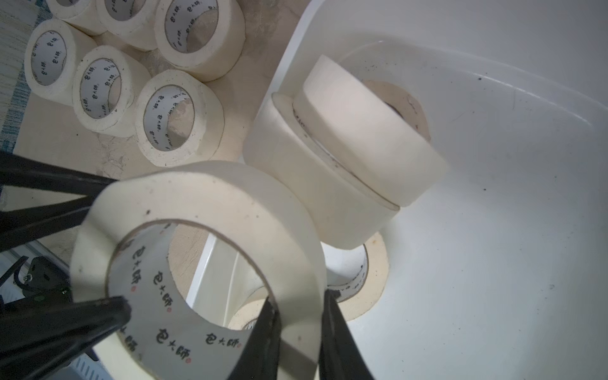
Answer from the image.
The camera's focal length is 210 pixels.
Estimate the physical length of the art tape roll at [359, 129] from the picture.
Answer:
approximately 10.0 centimeters
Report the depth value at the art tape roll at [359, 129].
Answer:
approximately 11.7 centimeters
